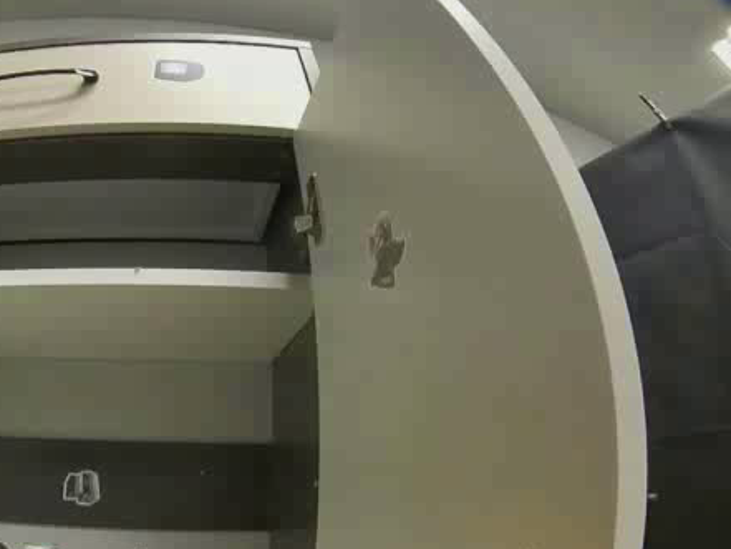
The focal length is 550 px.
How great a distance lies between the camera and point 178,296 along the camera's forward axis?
40.4 cm

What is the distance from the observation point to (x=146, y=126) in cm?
43.8

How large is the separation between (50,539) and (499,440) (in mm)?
521

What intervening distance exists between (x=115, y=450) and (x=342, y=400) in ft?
1.092

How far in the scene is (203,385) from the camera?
571 mm

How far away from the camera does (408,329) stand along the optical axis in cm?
26.5

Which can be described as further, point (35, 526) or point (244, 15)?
point (244, 15)

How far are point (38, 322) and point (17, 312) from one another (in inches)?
1.33

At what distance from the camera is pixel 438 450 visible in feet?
0.733

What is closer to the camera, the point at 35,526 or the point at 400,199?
the point at 400,199

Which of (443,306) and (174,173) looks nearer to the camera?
(443,306)

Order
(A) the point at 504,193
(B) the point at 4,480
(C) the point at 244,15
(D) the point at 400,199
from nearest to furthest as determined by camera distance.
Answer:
1. (A) the point at 504,193
2. (D) the point at 400,199
3. (B) the point at 4,480
4. (C) the point at 244,15

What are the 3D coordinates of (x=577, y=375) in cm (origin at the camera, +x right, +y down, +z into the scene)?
(6.9, 2.9, 15.6)

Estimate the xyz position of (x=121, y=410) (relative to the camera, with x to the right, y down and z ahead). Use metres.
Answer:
(-0.269, 0.170, 0.524)

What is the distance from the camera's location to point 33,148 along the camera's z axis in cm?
41.3

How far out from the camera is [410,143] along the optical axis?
0.274 m

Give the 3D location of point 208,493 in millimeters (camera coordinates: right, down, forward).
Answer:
(-164, 273, 517)

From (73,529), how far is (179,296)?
33.5cm

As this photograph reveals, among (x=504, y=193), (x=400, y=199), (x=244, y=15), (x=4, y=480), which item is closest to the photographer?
(x=504, y=193)

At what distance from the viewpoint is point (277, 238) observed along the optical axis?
587 mm

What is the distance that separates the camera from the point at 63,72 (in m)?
0.433

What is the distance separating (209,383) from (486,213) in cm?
46.1

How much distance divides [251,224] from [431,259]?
0.423m
